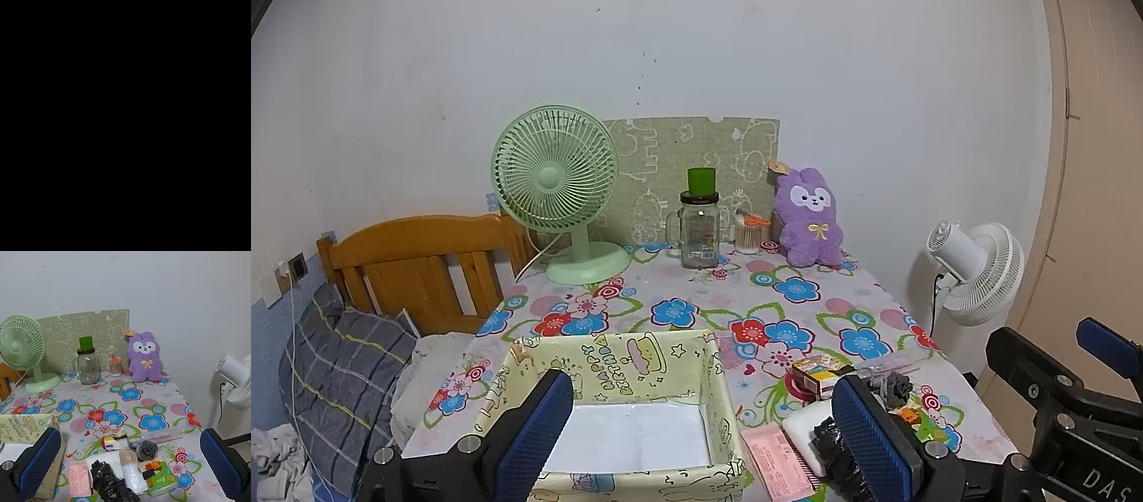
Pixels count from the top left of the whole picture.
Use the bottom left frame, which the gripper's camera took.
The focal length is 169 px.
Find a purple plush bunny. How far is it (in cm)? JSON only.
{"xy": [145, 357], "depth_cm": 66.1}
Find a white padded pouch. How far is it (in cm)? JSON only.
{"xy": [131, 475], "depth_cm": 26.7}
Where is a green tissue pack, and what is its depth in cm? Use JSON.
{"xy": [163, 480], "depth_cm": 25.6}
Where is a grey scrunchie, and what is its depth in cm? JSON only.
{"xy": [147, 449], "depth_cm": 29.4}
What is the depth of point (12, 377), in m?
0.741
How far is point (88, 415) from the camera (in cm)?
47.9
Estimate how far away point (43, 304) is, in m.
0.647
